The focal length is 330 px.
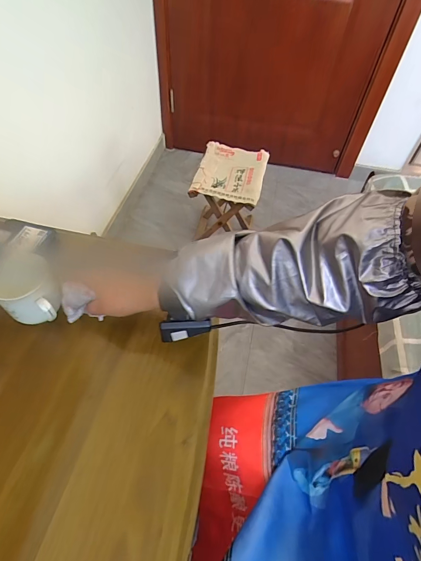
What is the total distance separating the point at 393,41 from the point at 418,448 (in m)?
1.638

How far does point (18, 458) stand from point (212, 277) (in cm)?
31.8

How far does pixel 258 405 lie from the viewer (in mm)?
515

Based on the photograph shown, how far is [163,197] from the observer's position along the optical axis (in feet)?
5.156

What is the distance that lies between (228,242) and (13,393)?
350 mm

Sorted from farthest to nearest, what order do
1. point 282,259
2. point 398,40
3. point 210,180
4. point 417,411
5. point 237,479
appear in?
point 398,40
point 210,180
point 237,479
point 282,259
point 417,411

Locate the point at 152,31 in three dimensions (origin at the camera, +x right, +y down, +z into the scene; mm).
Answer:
(-199, -859, 1140)

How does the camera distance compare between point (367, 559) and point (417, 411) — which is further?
point (367, 559)

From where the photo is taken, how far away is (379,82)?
1.413 m

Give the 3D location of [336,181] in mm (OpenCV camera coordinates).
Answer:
(700, -548, 1836)

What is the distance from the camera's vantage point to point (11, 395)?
0.441 m

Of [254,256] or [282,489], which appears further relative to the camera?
[282,489]

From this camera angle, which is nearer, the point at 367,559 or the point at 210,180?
the point at 367,559

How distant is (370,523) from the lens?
29.6 centimetres

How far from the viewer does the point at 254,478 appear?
17.71 inches

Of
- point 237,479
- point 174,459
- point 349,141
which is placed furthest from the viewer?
point 349,141

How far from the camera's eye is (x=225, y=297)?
381mm

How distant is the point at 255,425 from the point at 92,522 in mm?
233

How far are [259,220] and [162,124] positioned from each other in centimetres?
70.7

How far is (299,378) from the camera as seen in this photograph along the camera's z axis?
105.4 centimetres

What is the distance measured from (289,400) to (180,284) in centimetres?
25.0

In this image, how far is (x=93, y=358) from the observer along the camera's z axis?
476 millimetres

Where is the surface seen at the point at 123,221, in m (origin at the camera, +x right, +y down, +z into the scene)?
(-0.363, -0.245, 1.375)
